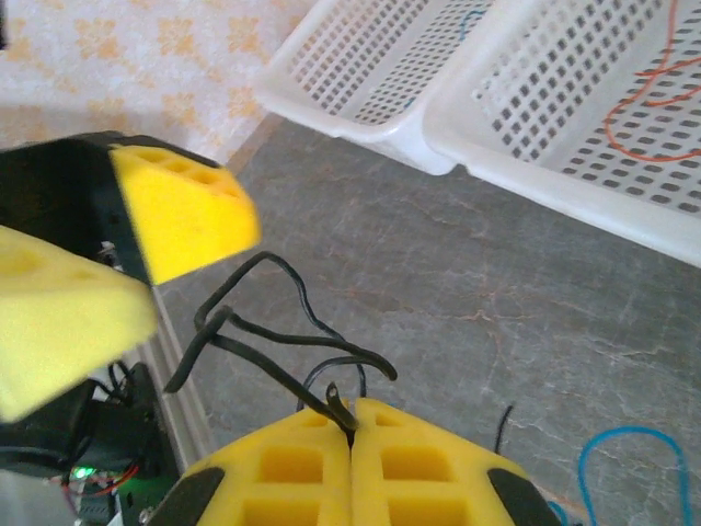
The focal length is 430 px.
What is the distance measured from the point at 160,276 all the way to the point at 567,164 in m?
0.284

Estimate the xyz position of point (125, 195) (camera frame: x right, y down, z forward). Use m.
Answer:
(-0.088, -0.025, 0.164)

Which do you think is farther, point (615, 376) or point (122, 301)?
point (615, 376)

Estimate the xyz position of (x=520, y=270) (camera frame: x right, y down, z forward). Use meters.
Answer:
(0.117, 0.008, 0.301)

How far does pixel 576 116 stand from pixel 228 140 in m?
0.518

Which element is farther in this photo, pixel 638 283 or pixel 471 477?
pixel 638 283

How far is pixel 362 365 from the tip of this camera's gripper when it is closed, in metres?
0.251

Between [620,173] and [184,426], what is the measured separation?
43.7 cm

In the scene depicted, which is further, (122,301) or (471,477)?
(122,301)

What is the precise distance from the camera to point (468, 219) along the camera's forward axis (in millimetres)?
349

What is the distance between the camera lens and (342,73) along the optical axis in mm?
499

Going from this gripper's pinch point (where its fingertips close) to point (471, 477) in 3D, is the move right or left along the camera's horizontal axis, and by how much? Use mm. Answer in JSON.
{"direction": "right", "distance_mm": 16}

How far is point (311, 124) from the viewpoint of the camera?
0.353 m

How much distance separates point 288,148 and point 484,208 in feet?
1.038

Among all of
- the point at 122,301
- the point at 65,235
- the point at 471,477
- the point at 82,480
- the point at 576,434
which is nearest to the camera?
the point at 471,477

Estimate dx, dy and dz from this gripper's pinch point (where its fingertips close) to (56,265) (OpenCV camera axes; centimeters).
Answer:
(-6.9, -3.4, 0.4)

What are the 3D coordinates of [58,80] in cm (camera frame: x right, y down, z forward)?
(-36.9, -22.3, 52.8)

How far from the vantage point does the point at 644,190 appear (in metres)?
0.272

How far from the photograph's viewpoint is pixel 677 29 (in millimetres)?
314

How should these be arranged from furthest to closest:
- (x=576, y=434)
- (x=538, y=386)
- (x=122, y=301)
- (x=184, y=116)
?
(x=184, y=116)
(x=538, y=386)
(x=576, y=434)
(x=122, y=301)

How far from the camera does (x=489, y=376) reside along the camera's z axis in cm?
27.9

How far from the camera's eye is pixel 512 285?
0.300 metres

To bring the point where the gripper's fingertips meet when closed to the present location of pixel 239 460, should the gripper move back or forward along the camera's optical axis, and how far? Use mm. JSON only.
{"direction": "back", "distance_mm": 28}

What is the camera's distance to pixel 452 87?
0.274 meters

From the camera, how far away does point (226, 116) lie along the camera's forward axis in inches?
25.80

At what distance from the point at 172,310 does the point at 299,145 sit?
0.883ft

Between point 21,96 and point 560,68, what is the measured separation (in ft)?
1.952
